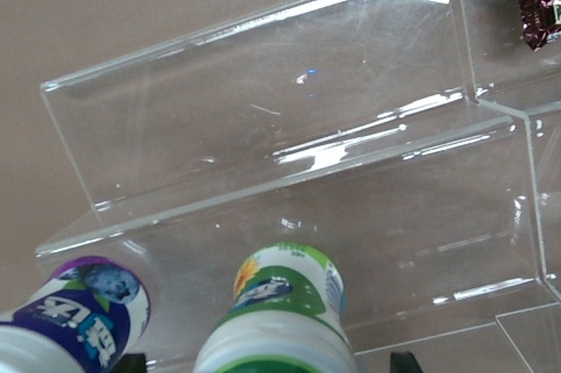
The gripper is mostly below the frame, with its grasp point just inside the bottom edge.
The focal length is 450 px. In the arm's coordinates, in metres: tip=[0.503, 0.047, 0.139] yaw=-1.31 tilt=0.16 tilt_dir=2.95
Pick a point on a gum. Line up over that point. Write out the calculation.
Gum: pixel (267, 366)
Spot straight below the gripper: (272, 360)
Offset right in the picture ~ 0.001 m
Offset up in the picture ~ 0.013 m
Picture right, in the arm's axes = (cos(yaw), sin(yaw)) = (cos(-1.31), sin(-1.31)) = (0.258, -0.966)
Picture up, in the arm's axes = (-sin(yaw), cos(yaw)) = (0.966, 0.258)
Move = offset right * picture right + offset up * picture up = 0.001 * (0.258, -0.966) + 0.013 * (0.966, 0.258) = (0.013, 0.002) m
New position = tip + move = (0.503, 0.047) + (0.013, 0.002) = (0.516, 0.049) m
Distance to move = sqrt(0.013**2 + 0.002**2) = 0.013 m
Lined up before the move (within 0.02 m)? 0.013 < 0.02, so yes
